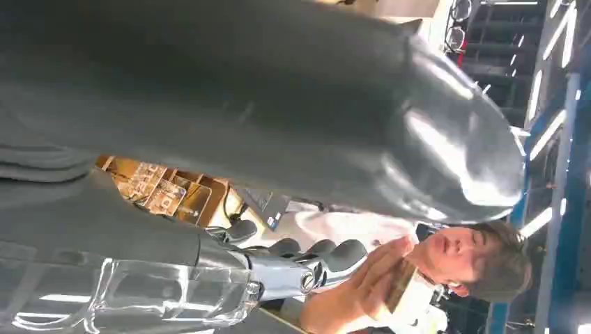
Point (164,196): more than 450 mm from the lens or not? Format: JSON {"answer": false}
From where this photo was taken, how far away is point (127,188)? Give it in mm. Format: JSON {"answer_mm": 263}
